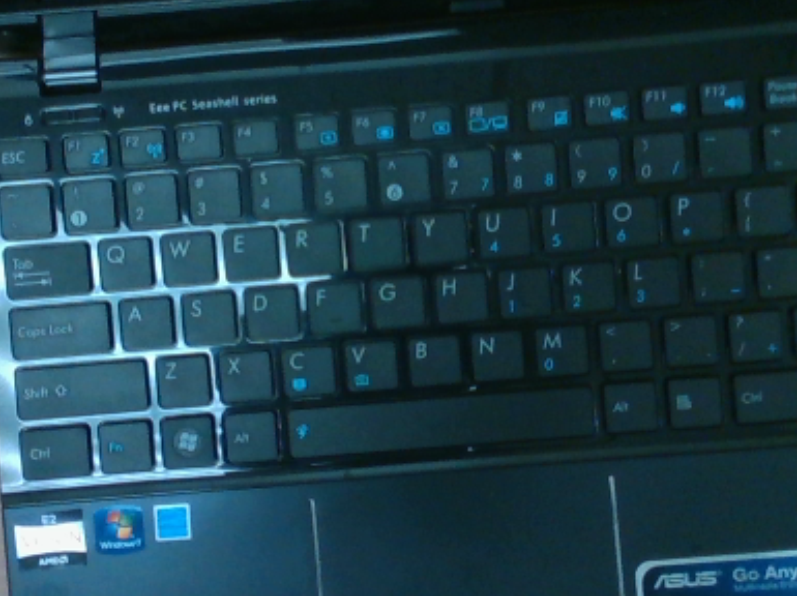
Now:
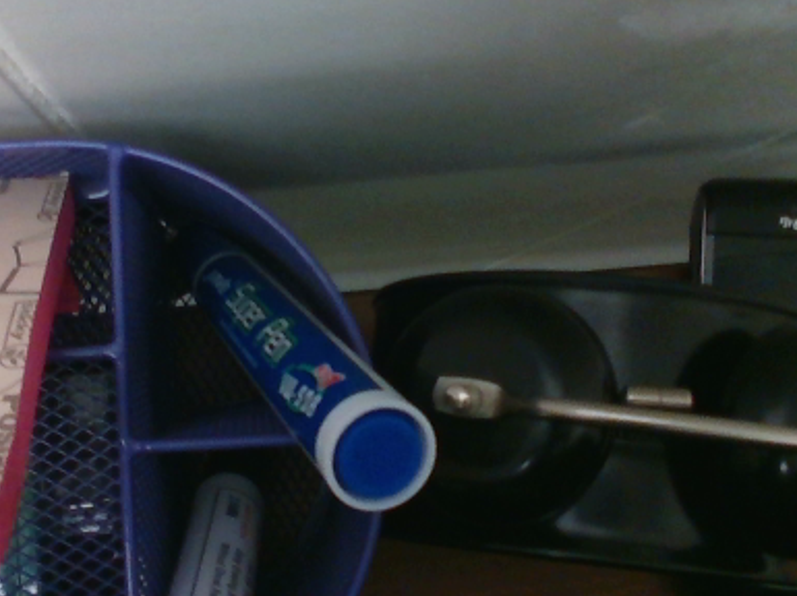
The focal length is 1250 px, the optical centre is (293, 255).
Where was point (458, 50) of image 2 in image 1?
out of view
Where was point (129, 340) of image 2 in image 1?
out of view
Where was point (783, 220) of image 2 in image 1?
out of view
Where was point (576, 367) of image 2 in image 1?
out of view
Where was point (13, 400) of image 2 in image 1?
out of view
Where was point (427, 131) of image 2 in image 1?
out of view
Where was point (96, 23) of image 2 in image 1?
out of view
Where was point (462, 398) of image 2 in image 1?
out of view
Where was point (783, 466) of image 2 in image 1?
out of view
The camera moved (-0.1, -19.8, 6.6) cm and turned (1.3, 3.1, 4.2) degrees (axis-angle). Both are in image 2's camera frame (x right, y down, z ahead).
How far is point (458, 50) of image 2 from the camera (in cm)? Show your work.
Same point in image 1: out of view, so can't triangulate
Estimated depth ≈ 20.6 cm
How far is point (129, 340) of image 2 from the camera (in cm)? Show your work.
Same point in image 1: out of view, so can't triangulate
Estimated depth ≈ 22.8 cm
